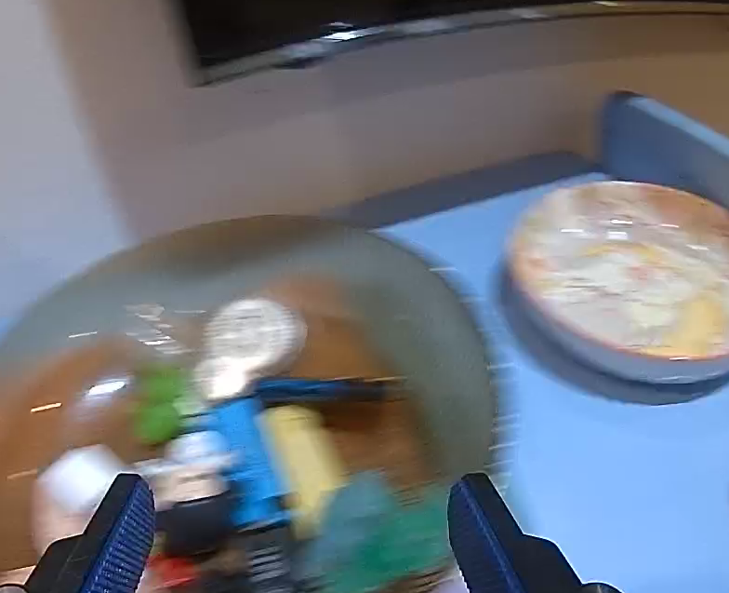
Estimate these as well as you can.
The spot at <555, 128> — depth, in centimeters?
~50.9 centimeters
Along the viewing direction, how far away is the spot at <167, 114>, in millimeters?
~393 millimeters
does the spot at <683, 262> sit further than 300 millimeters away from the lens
Yes
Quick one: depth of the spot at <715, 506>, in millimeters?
~226 millimeters
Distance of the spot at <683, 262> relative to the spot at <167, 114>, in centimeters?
~38.5 centimeters
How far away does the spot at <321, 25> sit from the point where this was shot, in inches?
~11.6 inches
